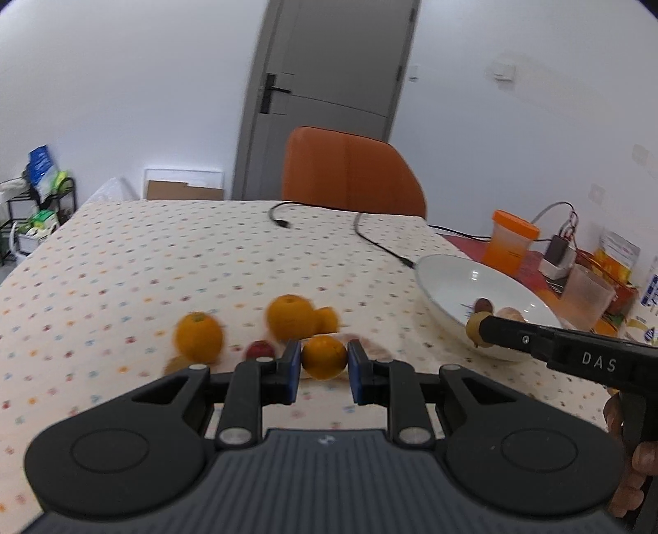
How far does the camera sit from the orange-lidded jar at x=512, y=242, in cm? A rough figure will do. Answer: Around 50 cm.
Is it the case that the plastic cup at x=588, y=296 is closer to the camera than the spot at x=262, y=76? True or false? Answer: True.
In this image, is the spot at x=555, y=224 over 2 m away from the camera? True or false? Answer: False.
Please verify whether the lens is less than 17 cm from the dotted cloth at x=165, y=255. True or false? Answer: False.
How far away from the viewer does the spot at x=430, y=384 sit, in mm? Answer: Around 94 mm.
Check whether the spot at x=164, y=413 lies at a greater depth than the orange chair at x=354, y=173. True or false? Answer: False.
